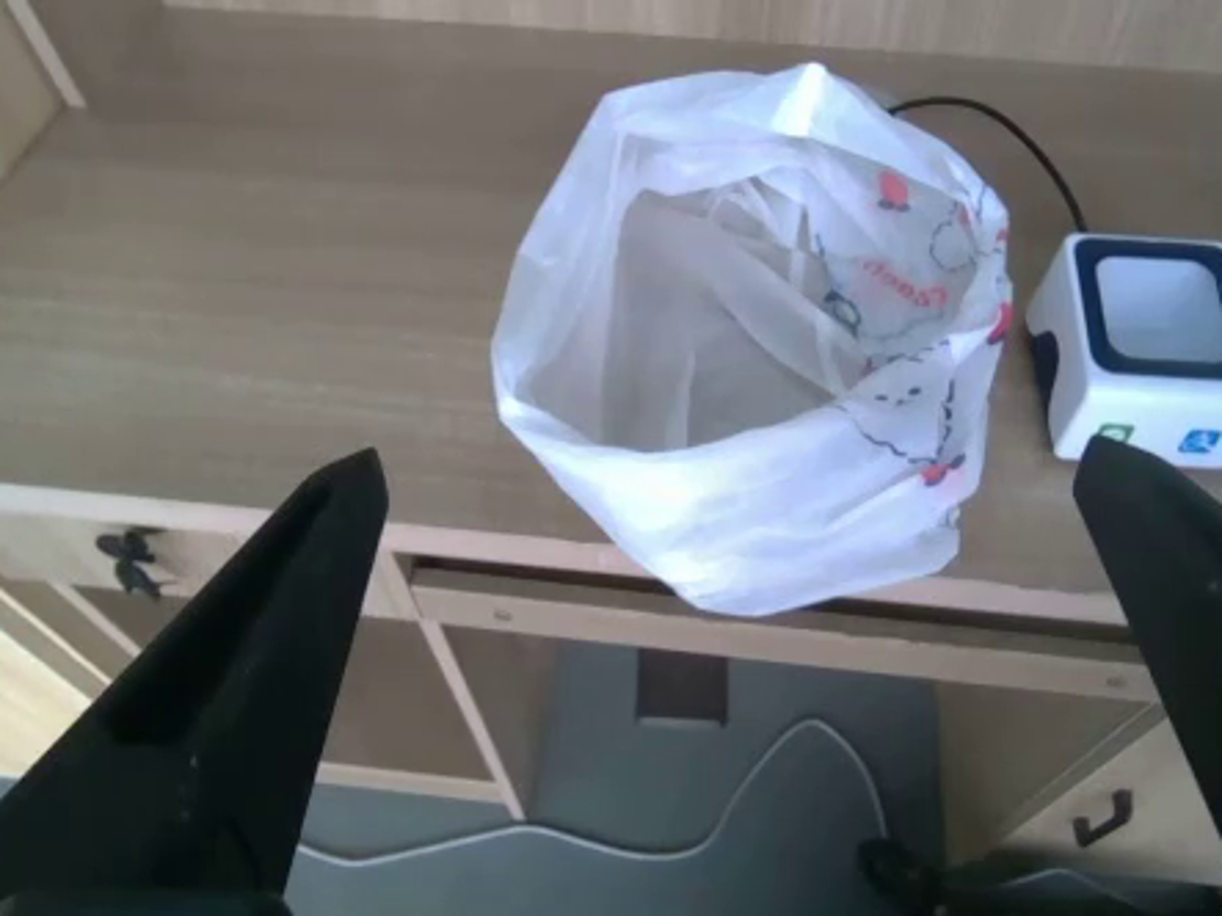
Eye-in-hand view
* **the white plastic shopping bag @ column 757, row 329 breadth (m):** 0.253
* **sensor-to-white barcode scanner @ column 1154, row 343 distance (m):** 0.469
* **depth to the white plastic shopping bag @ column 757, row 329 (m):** 0.534
